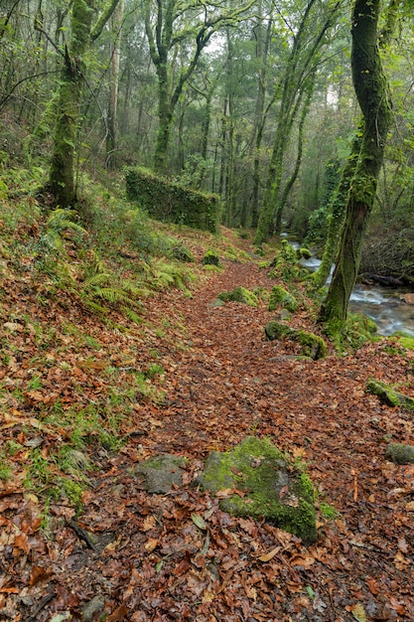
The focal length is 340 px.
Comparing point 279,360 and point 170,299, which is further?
point 170,299

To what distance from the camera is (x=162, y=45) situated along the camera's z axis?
16.7m

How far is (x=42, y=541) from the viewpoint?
2.44 m

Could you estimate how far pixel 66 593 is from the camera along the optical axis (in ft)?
7.23

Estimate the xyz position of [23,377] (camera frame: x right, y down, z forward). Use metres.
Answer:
(-2.01, 0.72, 3.77)

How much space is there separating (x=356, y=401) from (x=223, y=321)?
430 centimetres

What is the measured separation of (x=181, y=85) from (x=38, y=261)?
16867 millimetres

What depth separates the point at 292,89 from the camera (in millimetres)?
20031

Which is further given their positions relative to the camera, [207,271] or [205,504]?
[207,271]

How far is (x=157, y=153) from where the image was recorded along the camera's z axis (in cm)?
1894

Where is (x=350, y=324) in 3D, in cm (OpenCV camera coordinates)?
(388, 36, 929)

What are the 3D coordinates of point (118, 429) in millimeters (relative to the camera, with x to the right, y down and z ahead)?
(-1032, 1385, 4027)

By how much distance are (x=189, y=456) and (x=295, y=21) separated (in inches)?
936

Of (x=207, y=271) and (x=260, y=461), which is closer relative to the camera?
(x=260, y=461)

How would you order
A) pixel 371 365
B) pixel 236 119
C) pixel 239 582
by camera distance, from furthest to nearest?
pixel 236 119 > pixel 371 365 > pixel 239 582

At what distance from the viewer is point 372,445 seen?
4.36m

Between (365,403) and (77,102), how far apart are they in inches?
329

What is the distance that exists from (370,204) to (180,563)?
7.12 meters

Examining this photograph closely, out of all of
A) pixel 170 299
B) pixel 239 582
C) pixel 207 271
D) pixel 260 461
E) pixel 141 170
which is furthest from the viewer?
pixel 141 170

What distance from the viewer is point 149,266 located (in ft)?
31.2

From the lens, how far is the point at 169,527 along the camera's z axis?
2809 millimetres

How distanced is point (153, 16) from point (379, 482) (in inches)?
1007

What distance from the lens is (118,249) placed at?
30.0 ft
